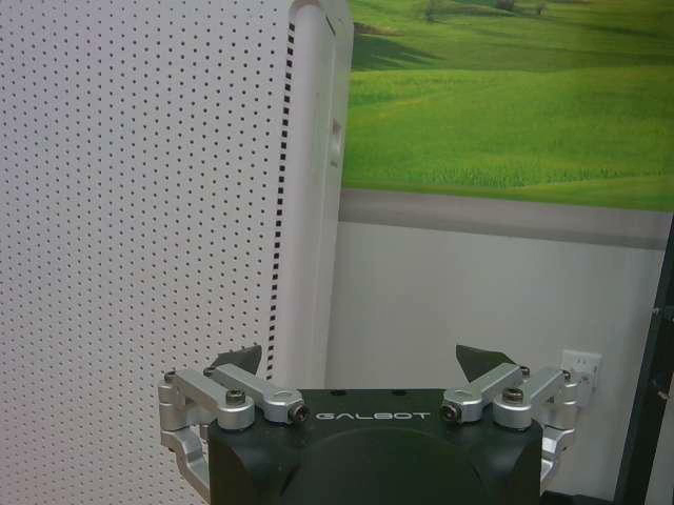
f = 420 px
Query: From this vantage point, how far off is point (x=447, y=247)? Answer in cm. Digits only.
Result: 101
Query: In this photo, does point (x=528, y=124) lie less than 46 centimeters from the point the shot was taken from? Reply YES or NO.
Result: NO.
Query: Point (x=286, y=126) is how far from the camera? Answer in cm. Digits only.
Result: 51
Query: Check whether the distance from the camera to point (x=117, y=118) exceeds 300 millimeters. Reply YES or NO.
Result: YES.
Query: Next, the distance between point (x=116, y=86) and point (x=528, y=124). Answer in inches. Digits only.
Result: 32
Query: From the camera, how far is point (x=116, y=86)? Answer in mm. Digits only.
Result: 540
